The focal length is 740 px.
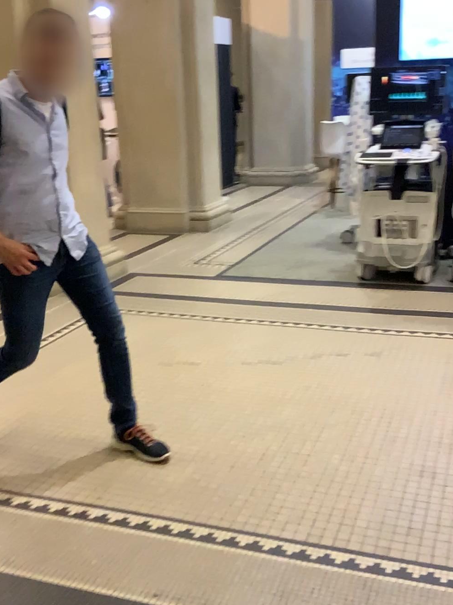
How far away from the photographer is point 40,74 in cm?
259

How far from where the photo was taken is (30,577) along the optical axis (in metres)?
2.24

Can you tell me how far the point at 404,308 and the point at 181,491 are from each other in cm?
256

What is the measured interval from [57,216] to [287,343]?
6.27 feet

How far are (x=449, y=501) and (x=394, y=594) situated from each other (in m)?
0.57

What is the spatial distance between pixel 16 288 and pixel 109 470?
792 millimetres

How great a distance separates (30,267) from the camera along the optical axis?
2.70m

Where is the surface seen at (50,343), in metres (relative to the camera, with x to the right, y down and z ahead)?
(-1.07, 0.25, 4.47)

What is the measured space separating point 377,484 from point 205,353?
168cm

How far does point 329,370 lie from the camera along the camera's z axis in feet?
12.8

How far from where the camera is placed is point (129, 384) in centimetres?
374

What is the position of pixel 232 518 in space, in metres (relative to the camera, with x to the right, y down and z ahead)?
(0.02, 0.74, 2.52)

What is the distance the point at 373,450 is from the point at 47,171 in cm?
167

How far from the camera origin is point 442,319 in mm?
4599

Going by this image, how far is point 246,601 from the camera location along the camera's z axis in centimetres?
211

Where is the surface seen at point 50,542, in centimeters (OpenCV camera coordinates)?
(-58, 79, 243)

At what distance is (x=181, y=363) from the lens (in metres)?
4.04

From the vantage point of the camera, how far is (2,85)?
8.55 feet
